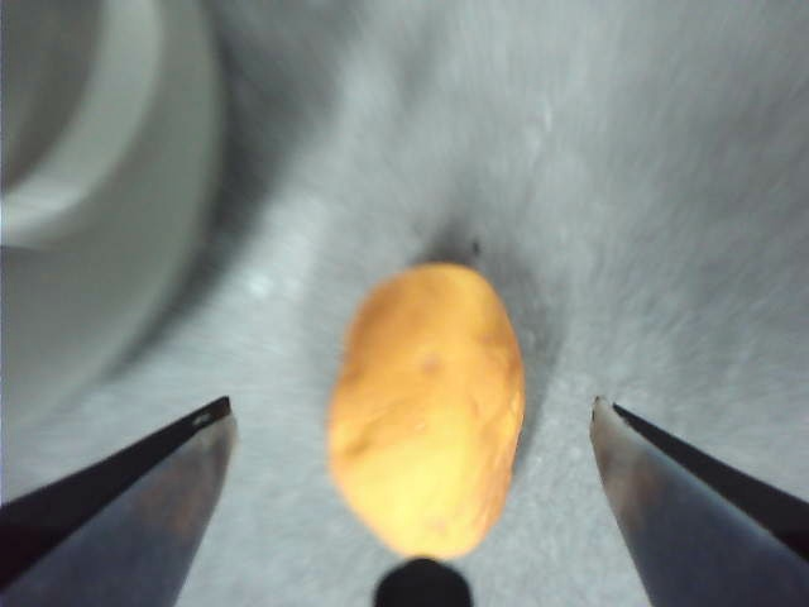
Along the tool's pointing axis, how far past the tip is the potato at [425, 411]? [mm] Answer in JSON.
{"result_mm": 30}
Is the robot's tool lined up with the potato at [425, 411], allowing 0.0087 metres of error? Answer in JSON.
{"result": false}
